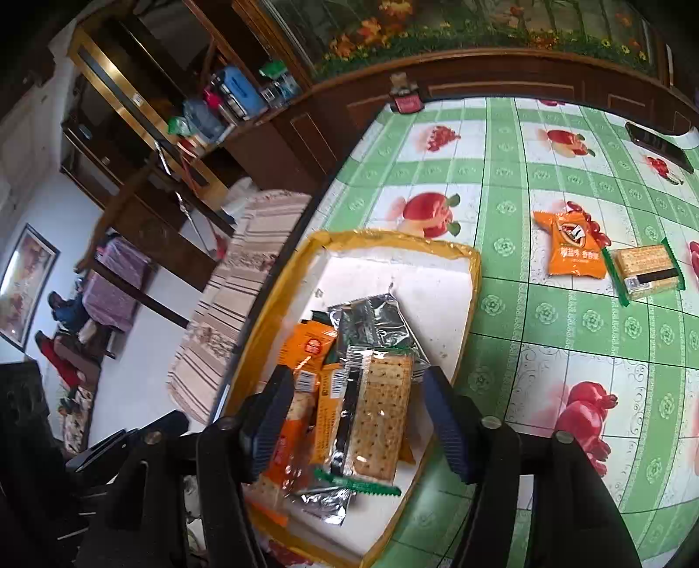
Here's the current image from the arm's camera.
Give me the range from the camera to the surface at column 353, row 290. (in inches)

11.1 inches

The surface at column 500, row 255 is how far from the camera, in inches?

9.2 inches

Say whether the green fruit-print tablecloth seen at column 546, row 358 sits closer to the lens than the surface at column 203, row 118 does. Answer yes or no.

yes

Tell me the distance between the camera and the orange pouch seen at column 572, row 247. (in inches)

6.9 inches

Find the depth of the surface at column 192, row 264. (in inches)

29.7 inches

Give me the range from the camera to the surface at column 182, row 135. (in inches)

47.9 inches

